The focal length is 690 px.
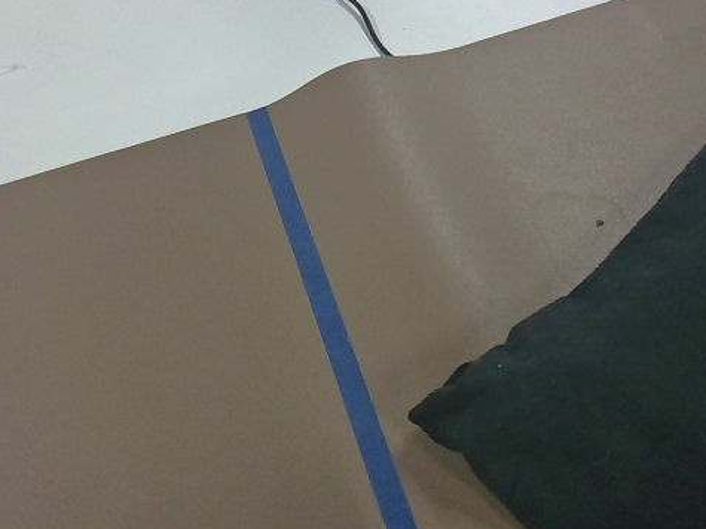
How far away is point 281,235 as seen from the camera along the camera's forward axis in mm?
299

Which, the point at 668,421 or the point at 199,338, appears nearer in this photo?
the point at 668,421

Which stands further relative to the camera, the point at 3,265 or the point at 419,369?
the point at 3,265

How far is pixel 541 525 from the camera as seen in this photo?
233mm

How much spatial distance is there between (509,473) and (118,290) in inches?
6.75

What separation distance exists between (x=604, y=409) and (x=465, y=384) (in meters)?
0.049

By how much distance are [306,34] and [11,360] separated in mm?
315

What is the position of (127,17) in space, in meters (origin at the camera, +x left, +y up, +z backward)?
(0.169, 0.186, -0.521)

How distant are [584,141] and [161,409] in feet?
0.698

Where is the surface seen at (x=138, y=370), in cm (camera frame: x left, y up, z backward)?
(8.3, -4.1, -27.5)

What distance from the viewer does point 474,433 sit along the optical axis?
0.242 metres

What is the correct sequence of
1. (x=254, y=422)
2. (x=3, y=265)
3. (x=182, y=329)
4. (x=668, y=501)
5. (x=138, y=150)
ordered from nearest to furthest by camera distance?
(x=668, y=501) < (x=254, y=422) < (x=182, y=329) < (x=3, y=265) < (x=138, y=150)

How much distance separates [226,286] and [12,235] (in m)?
0.101

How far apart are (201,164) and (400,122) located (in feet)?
0.307

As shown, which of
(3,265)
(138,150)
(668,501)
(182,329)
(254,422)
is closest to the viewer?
(668,501)

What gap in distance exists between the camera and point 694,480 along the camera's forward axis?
0.746ft

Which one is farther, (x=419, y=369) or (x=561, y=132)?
(x=561, y=132)

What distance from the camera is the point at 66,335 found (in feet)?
0.936

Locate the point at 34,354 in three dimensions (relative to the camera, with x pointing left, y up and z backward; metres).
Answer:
(0.126, -0.035, -0.283)

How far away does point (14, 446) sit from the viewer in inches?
10.47

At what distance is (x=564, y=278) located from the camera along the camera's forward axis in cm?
27.8

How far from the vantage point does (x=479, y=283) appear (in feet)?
0.919

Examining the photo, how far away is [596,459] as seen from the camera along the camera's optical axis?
23.4 centimetres
